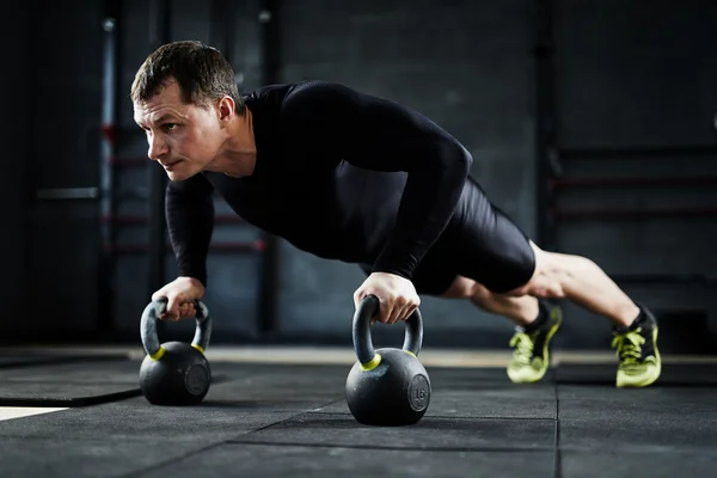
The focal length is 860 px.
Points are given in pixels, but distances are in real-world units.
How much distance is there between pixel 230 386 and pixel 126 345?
10.1ft

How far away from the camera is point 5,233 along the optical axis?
612 cm

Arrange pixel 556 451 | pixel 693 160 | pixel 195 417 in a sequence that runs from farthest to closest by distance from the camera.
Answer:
1. pixel 693 160
2. pixel 195 417
3. pixel 556 451

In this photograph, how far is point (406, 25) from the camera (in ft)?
19.2

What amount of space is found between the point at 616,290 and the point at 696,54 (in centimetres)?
353

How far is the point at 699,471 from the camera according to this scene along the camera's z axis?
49.3 inches

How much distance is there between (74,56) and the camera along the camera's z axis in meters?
6.32

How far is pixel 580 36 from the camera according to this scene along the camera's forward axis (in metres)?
5.66

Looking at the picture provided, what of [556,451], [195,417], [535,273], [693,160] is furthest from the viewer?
[693,160]

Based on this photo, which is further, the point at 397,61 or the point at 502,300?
the point at 397,61

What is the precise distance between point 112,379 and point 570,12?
408 centimetres

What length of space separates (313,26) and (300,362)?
2846mm

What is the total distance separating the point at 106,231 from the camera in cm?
603

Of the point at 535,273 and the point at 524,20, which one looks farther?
the point at 524,20

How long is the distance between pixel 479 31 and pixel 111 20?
8.64 ft

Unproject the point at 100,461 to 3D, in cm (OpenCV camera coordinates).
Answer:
(-40, 35, 134)

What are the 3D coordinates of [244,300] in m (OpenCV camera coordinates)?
(-0.79, 0.42, 5.91)

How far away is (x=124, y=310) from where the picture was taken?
20.0 ft

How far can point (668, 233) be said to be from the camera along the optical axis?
5461mm

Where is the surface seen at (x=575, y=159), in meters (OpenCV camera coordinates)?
(1.42, -0.52, 5.61)

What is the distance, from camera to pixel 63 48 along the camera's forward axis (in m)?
6.34

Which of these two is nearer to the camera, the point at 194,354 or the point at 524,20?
the point at 194,354

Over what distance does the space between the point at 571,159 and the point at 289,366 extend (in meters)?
2.77
